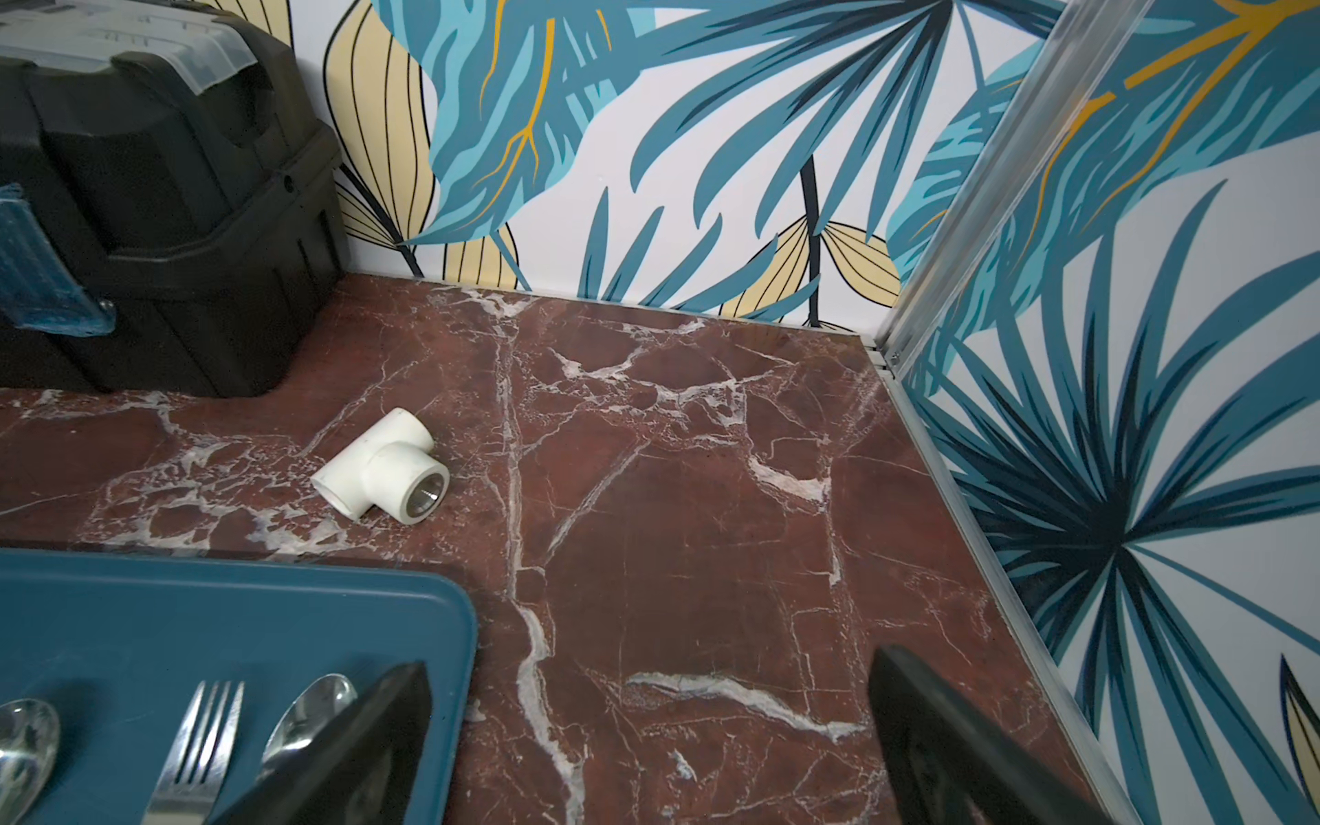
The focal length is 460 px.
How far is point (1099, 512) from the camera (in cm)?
32.3
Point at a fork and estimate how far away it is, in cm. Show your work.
Pixel: (194, 768)
Opposite edges: (172, 745), (227, 767)
Span in pixels = sqrt((227 - 172)^2 + (767 - 745)^2) = 59 px
True span ≈ 2.6 cm
Depth = focal length * true span / span in pixels = 460 * 2.6 / 59 = 20.3 cm
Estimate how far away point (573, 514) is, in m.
0.310
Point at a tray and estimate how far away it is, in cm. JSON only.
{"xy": [126, 628], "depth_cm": 22.4}
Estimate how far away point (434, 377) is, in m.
0.369
